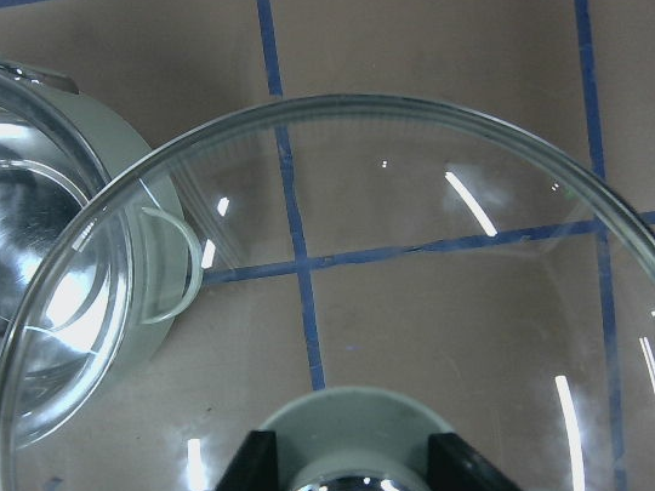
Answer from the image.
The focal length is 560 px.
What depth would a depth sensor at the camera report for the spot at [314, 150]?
About 438 millimetres from the camera.
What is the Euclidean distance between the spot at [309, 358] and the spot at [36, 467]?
Estimated: 253 millimetres.
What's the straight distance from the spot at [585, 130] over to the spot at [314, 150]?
Close to 207 millimetres.
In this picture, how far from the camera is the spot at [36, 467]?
469 millimetres from the camera.
